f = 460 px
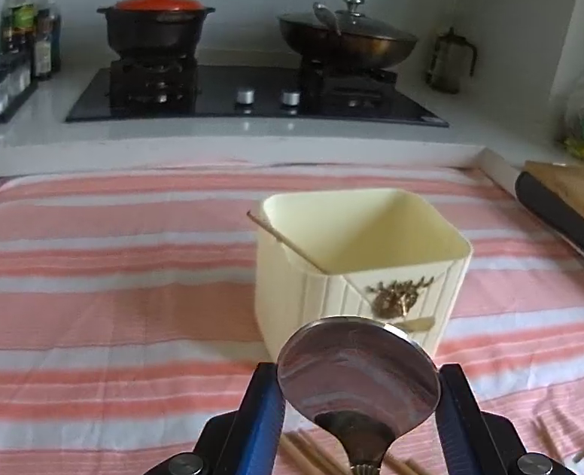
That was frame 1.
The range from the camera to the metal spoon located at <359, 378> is 104 mm.
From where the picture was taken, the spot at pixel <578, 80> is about 915 mm away.
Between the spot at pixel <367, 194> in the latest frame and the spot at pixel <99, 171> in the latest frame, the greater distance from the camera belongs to the spot at pixel <99, 171> in the latest frame.
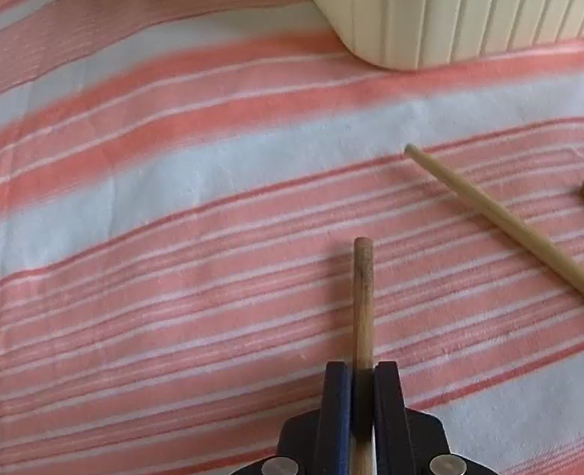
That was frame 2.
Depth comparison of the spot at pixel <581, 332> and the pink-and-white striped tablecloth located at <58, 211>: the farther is the pink-and-white striped tablecloth located at <58, 211>.
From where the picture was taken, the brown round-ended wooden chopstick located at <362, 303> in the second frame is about 131 mm away.
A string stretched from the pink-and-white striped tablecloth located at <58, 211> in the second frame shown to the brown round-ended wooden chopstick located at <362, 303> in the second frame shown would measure 119 mm.
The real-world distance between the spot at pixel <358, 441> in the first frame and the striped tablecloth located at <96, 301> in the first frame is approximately 410 mm.
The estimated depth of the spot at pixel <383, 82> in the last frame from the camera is 176 mm.
